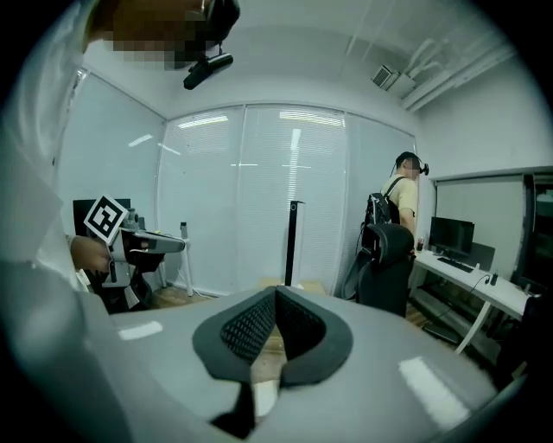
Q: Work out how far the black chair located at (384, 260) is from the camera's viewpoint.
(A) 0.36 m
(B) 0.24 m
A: A
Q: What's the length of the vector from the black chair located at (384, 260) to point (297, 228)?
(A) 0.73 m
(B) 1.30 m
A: A
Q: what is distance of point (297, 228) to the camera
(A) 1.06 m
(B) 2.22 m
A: A
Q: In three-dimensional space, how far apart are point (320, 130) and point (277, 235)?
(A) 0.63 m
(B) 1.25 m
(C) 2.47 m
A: B
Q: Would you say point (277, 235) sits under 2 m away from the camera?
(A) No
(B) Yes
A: B
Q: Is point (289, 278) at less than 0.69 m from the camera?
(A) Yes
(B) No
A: B
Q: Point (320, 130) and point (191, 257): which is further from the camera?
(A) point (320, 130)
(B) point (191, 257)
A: B
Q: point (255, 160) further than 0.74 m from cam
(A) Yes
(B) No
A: A
